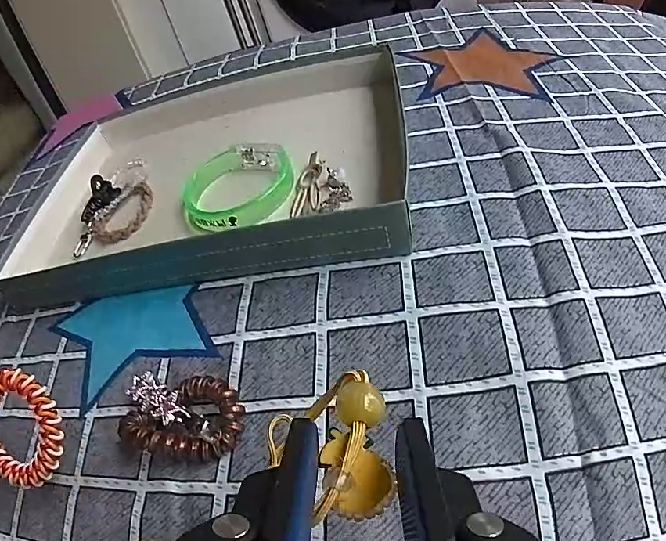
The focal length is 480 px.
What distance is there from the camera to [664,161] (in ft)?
0.85

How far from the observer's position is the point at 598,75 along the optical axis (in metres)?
0.34

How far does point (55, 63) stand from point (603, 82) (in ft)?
3.91

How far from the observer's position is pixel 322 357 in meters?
0.22

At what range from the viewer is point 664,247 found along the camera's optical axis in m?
0.21

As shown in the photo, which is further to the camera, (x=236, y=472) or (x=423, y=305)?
(x=423, y=305)

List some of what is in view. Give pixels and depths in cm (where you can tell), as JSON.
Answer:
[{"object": "yellow charm tie", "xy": [355, 461]}, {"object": "tabletop", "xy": [602, 328], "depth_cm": 19.3}]

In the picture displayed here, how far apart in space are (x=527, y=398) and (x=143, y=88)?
555mm

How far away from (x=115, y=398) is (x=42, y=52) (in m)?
1.14

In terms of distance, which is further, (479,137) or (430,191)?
(479,137)

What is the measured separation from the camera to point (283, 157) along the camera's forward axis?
1.007 feet

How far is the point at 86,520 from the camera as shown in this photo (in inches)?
7.36

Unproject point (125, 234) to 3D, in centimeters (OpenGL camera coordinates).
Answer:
(-14.7, 2.8, -31.9)

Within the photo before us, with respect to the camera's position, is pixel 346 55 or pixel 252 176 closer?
pixel 252 176

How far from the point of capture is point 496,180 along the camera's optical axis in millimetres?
275

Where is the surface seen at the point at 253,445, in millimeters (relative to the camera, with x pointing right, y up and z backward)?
(-35, -76, -198)

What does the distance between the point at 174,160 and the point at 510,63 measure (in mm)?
302

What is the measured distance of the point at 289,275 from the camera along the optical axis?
0.859 ft
